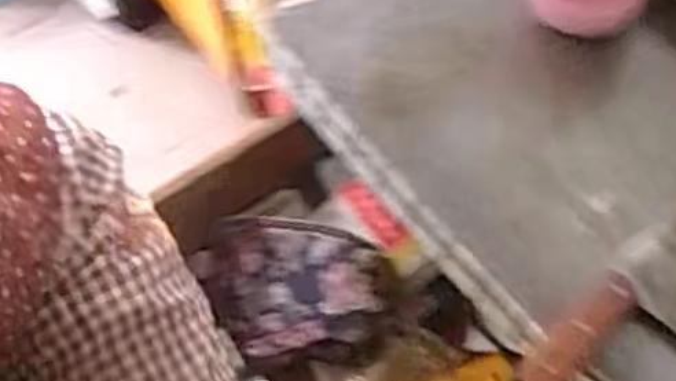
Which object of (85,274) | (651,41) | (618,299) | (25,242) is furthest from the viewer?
(651,41)

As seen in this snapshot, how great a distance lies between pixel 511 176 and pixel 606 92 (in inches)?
5.06

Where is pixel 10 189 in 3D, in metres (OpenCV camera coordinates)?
(-0.109, 0.000, 0.313)

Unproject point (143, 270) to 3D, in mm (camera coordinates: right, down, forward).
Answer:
(-76, 31, 362)

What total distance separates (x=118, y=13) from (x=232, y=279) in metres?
1.258

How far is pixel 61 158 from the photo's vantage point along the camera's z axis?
1.135 ft

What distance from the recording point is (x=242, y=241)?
0.859 m

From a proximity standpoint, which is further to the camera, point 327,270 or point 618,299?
point 327,270

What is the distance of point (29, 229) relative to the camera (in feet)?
1.050

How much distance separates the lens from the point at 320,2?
830 mm

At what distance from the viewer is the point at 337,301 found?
791 millimetres

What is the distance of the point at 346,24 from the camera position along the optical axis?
0.811 metres

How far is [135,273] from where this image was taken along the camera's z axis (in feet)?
1.180

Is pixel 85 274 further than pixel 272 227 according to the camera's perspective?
No

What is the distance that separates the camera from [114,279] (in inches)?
13.98

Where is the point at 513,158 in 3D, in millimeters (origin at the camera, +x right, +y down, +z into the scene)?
(139, -25, 717)

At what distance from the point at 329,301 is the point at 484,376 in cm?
15.0

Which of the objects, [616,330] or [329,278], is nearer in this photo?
[616,330]

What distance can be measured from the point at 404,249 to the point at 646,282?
237 mm

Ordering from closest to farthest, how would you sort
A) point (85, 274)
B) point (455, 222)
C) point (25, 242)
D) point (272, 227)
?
1. point (25, 242)
2. point (85, 274)
3. point (455, 222)
4. point (272, 227)

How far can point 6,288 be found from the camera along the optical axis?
1.015 feet

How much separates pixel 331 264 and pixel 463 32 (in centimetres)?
23.3
